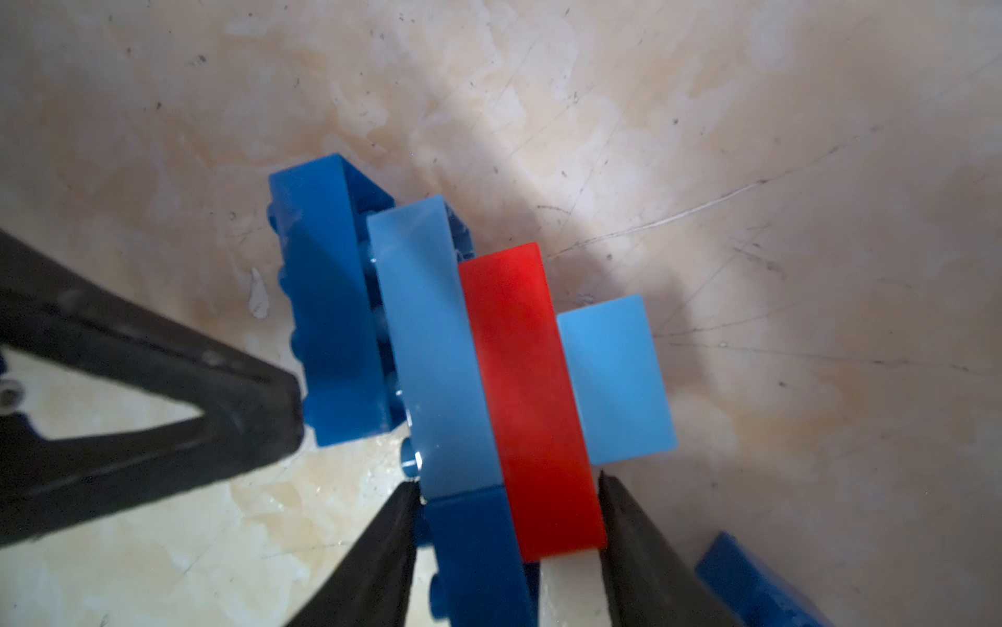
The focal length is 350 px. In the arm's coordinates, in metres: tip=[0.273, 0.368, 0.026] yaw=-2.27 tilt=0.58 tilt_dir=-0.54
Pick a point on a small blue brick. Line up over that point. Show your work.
Small blue brick: at (481, 582)
Going straight down, the gripper lands at: (506, 509)
Error right in the image: about -0.003 m
Error up in the image: about -0.007 m
Image right, in the arm's axes = (cos(yaw), sin(yaw)) = (cos(-2.27), sin(-2.27)) = (-0.644, -0.765)
Image up, in the arm's axes = (-sin(yaw), cos(yaw)) = (0.765, -0.644)
Move = error right * image right + error up * image up = -0.003 * (-0.644, -0.765) + (-0.007) * (0.765, -0.644) = (-0.003, 0.007) m
Target = tip + move = (0.273, 0.368) + (-0.003, 0.007) = (0.270, 0.375) m
Distance to move = sqrt((-0.003)^2 + 0.007^2) = 0.008 m
Already lined up (within 0.02 m)? 0.008 < 0.02, so yes
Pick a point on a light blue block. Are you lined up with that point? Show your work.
Light blue block: at (621, 397)
Going straight down, the gripper lands at: (506, 509)
Error right in the image: about 0.027 m
Error up in the image: about 0.030 m
Image right, in the arm's axes = (cos(yaw), sin(yaw)) = (cos(-2.27), sin(-2.27)) = (-0.644, -0.765)
Image up, in the arm's axes = (-sin(yaw), cos(yaw)) = (0.765, -0.644)
Move = error right * image right + error up * image up = 0.027 * (-0.644, -0.765) + 0.030 * (0.765, -0.644) = (0.006, -0.040) m
Target = tip + move = (0.273, 0.368) + (0.006, -0.040) = (0.279, 0.328) m
Distance to move = sqrt(0.006^2 + (-0.040)^2) = 0.040 m
Lined up (within 0.02 m)? 0.040 >= 0.02, so no
